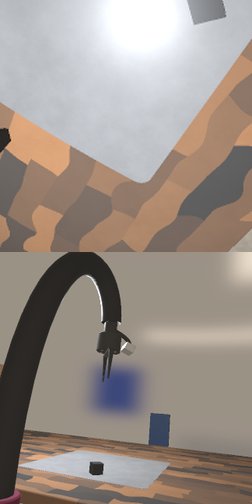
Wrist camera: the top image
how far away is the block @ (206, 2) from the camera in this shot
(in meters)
0.326 meters.
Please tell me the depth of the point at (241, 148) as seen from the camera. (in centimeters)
43.0 centimeters.
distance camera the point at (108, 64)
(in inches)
16.3 inches.
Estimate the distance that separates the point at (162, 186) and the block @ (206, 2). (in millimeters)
250 millimeters.
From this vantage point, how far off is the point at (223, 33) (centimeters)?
36.8 centimeters.
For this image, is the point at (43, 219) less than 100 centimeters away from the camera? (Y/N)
Y.
